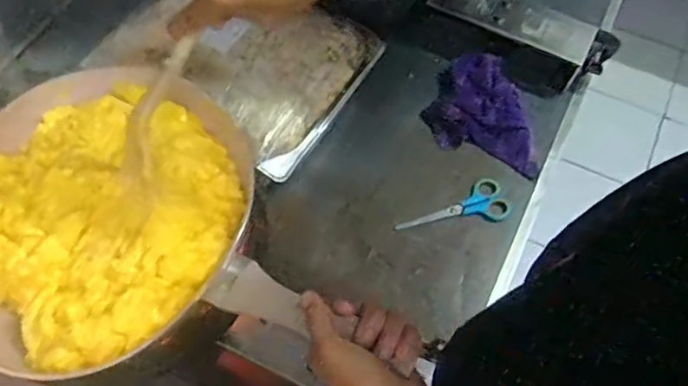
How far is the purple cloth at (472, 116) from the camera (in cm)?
87.6
